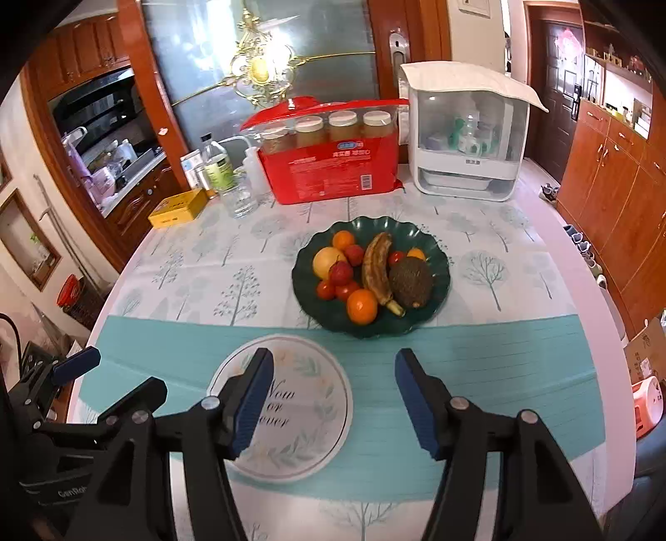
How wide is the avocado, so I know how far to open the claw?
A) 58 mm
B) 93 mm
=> A)
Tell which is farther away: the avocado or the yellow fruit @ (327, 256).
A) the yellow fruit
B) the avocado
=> A)
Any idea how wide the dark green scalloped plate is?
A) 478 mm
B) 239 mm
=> B)
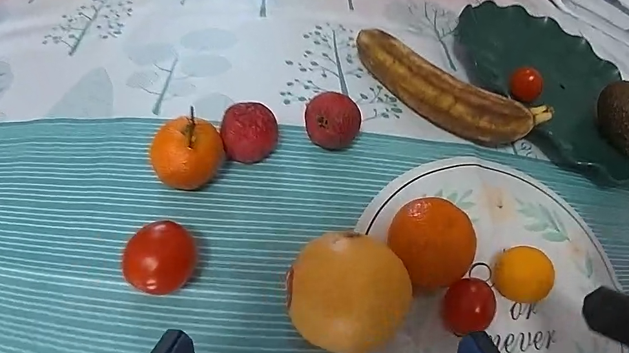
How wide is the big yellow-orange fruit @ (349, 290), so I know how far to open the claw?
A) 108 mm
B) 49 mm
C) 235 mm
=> B)
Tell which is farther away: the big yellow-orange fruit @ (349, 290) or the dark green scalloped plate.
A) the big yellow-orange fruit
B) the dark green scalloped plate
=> B)
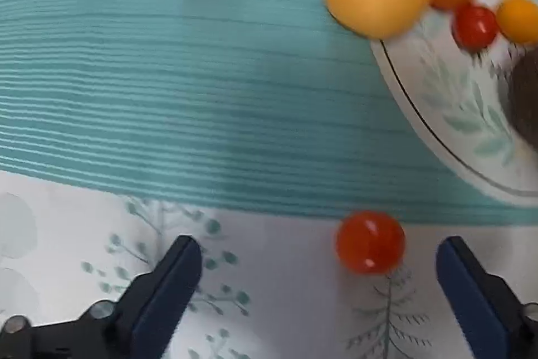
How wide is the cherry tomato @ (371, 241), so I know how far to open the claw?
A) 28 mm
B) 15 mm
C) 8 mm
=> A)
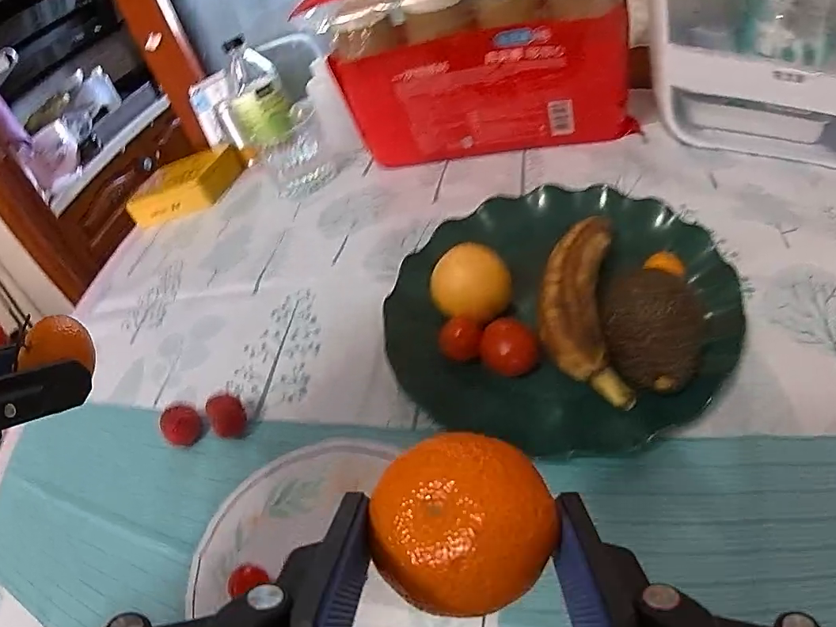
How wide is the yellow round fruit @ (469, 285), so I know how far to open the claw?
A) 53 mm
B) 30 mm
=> A)
